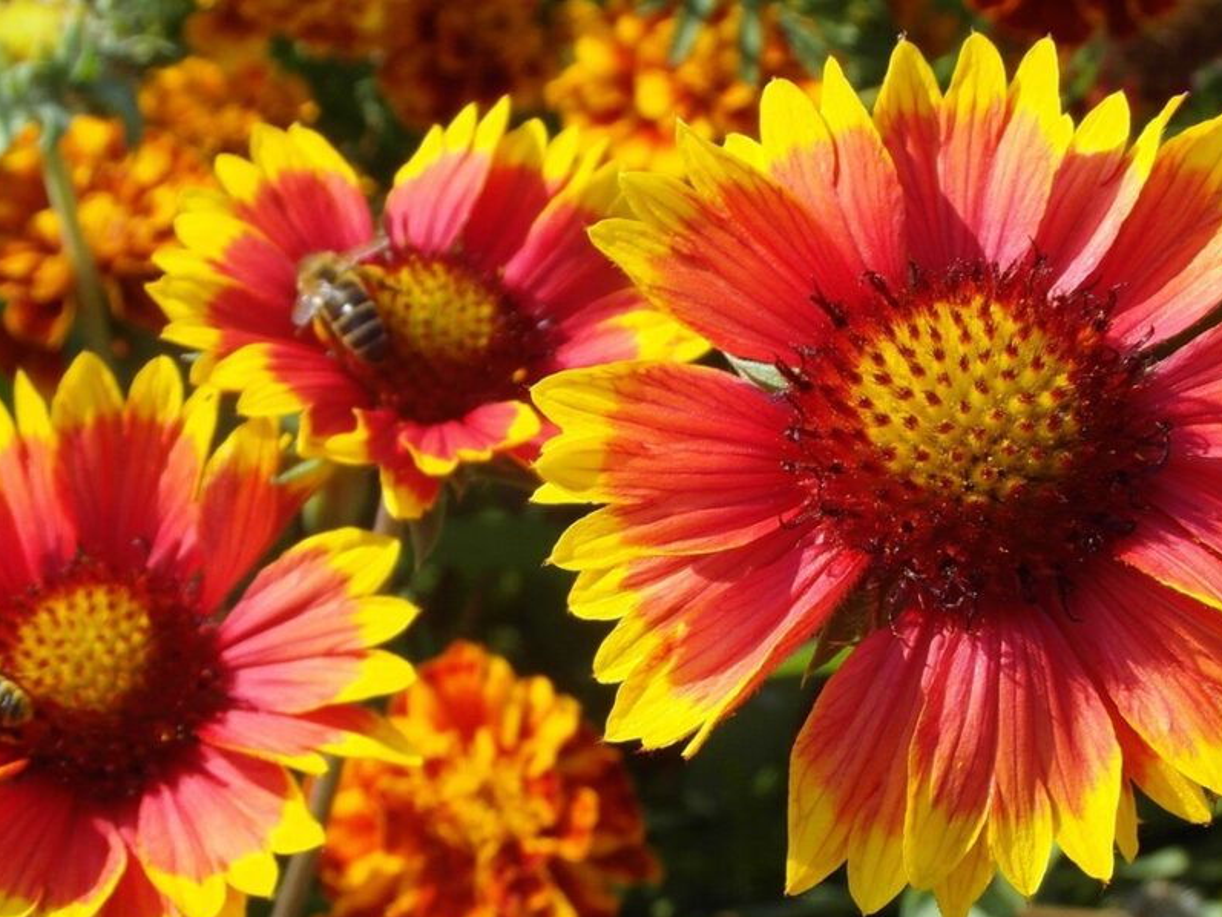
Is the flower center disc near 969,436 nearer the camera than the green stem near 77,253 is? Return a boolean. true
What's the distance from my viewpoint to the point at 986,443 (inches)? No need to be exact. ~11 in
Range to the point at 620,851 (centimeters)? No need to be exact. ~34 cm
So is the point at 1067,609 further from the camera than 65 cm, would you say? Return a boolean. false
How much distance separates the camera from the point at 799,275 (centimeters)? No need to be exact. ~27 cm
